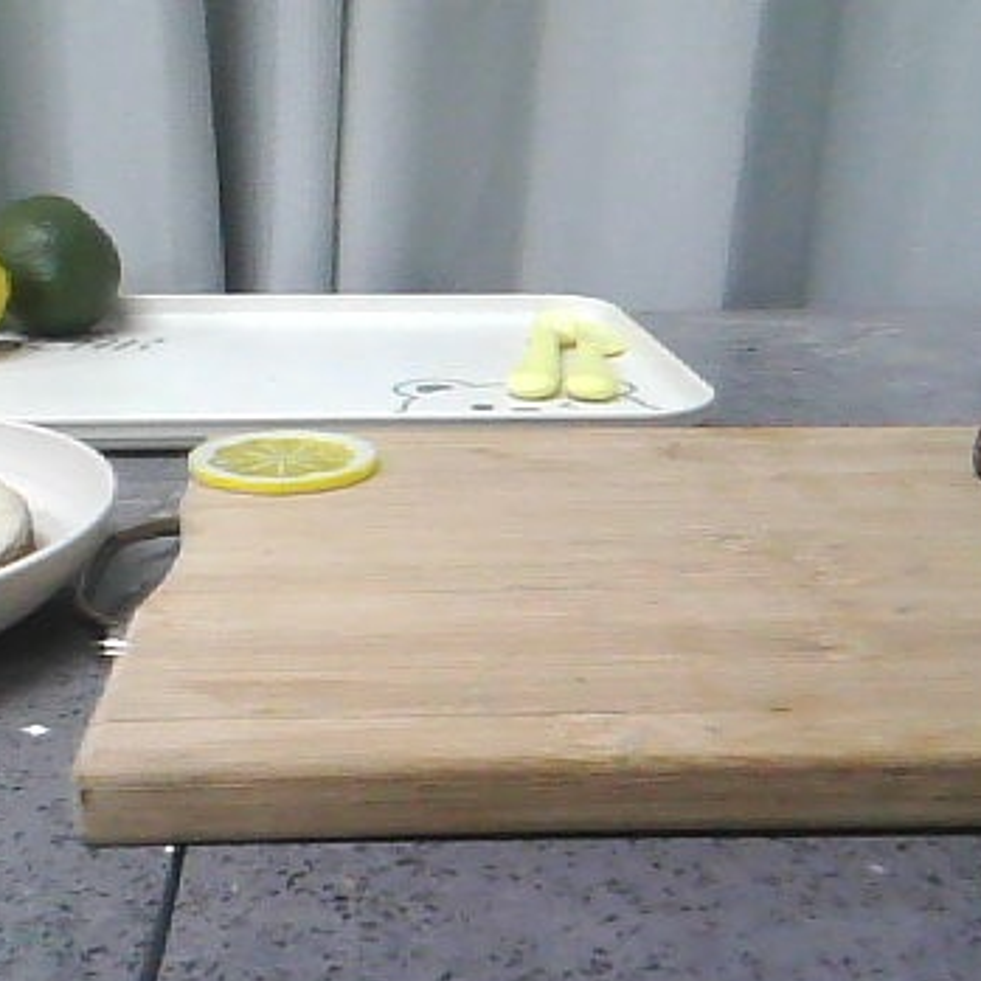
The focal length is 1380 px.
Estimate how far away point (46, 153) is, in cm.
80.5
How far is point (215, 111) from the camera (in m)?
0.816
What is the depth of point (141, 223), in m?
0.765
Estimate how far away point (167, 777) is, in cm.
25.4
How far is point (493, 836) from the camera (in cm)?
26.0
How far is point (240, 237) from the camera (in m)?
0.815
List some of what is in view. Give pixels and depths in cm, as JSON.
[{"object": "green lime", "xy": [60, 257], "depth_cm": 65.6}]
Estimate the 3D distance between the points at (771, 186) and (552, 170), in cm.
13.0
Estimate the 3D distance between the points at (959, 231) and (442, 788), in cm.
69.0
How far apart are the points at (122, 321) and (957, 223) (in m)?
0.483
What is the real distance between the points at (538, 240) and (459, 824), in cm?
65.3
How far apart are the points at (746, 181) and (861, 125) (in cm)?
10.1
